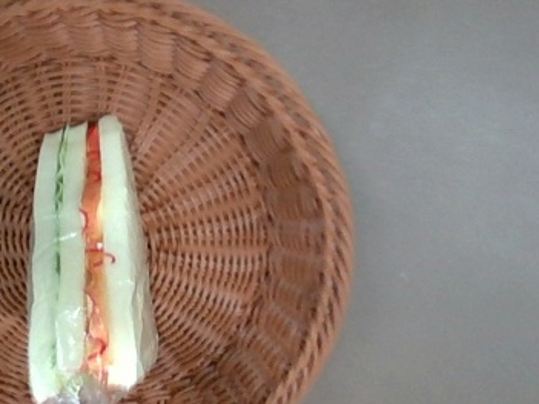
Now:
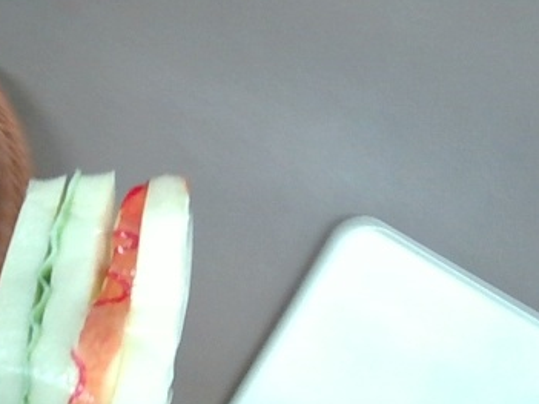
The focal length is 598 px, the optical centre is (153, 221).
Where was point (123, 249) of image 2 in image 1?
moved
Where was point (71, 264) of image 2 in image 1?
moved
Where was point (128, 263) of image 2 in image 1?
moved
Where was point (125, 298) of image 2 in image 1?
moved
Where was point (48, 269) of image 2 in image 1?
moved
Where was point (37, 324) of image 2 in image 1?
moved
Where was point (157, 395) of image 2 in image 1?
moved
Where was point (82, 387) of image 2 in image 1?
moved
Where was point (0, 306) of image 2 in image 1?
moved
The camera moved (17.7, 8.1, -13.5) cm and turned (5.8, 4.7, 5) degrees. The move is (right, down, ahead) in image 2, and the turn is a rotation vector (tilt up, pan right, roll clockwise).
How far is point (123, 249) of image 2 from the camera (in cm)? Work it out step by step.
In image 1: it moved, so can't triangulate
Estimated depth ≈ 14.9 cm
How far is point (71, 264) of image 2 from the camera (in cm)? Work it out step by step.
In image 1: it moved, so can't triangulate
Estimated depth ≈ 14.7 cm
